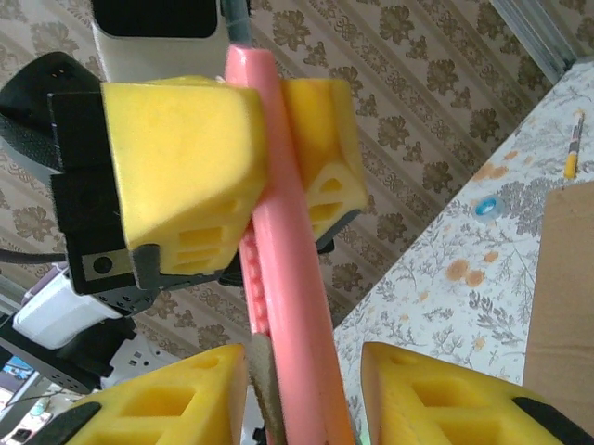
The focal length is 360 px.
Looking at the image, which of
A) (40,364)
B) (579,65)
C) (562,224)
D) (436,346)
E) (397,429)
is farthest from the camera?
(579,65)

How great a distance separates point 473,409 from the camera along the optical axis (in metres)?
0.060

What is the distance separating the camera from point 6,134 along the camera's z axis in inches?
7.10

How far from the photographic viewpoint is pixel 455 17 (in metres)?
0.679

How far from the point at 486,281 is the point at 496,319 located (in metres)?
0.064

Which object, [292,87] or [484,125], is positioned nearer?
[292,87]

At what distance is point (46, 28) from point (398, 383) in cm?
76.7

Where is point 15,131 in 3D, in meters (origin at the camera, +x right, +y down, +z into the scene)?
(-0.140, -0.045, 0.176)

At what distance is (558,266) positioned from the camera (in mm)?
249

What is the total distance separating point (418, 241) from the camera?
69.2 centimetres

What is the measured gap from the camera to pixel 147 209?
0.066 m

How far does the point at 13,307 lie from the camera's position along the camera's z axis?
61.8 centimetres

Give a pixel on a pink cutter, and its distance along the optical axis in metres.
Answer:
(283, 213), 0.065 metres

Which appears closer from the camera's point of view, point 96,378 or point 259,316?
point 259,316

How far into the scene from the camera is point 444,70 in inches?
27.62

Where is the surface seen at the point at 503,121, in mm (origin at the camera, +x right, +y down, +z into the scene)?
(425, -209, 748)

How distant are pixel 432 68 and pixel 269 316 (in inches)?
29.57

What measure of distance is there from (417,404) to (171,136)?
0.064m
